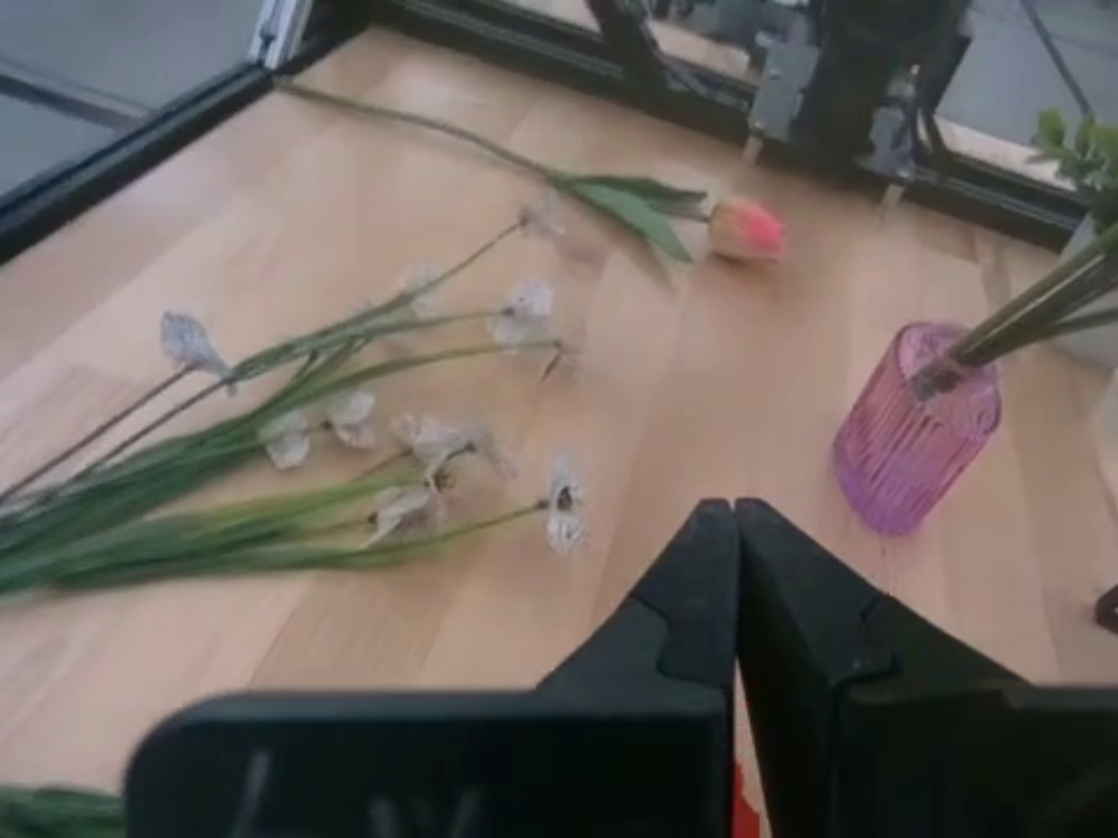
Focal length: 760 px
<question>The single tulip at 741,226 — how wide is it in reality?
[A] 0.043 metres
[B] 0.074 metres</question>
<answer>A</answer>
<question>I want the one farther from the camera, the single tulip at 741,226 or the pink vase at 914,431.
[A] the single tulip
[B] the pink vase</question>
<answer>A</answer>
